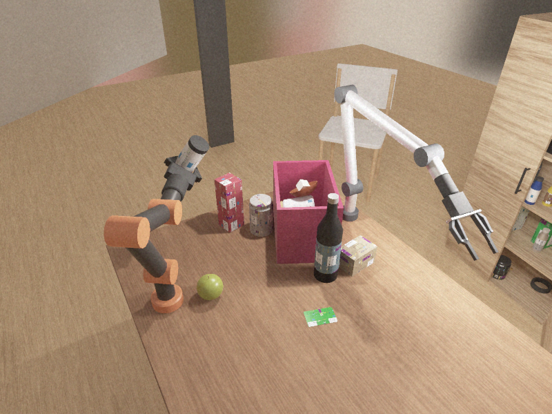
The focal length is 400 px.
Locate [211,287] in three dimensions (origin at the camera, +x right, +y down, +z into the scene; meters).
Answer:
(-0.185, 0.231, 1.138)

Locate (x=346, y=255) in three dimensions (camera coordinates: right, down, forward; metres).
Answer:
(0.220, 0.153, 1.241)

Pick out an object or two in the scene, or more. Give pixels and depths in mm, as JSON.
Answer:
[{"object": "bottle", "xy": [192, 152], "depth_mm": 1214}, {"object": "card", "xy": [320, 317], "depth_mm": 1127}, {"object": "bowl", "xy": [304, 190], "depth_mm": 1332}, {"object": "box", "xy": [229, 201], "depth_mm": 1365}]

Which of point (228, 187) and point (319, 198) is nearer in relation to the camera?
point (228, 187)

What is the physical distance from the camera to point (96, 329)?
1.987m

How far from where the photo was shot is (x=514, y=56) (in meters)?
1.794

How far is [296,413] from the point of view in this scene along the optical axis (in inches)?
35.60

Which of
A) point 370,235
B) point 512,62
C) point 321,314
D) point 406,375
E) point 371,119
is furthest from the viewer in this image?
point 512,62

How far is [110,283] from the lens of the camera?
88.36 inches

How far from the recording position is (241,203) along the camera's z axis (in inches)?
55.50

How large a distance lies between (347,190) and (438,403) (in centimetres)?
72.9

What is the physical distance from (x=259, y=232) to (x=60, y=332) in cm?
128.0

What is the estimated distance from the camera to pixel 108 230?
0.847 metres

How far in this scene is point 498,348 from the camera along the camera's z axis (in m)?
1.045

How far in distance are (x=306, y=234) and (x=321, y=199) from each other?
30.9cm

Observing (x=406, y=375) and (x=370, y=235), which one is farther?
(x=370, y=235)

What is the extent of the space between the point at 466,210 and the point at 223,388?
2.449 ft

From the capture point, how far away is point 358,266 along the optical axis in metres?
1.252
